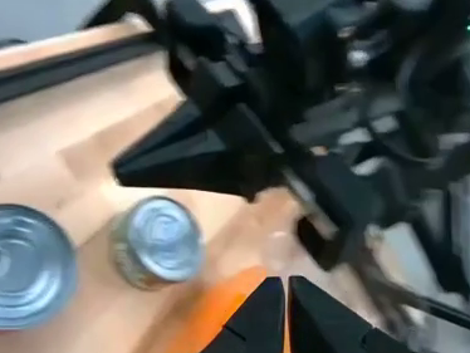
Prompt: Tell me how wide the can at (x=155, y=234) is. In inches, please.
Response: roughly 3.4 inches

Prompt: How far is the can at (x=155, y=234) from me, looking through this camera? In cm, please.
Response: Approximately 35.7 centimeters.

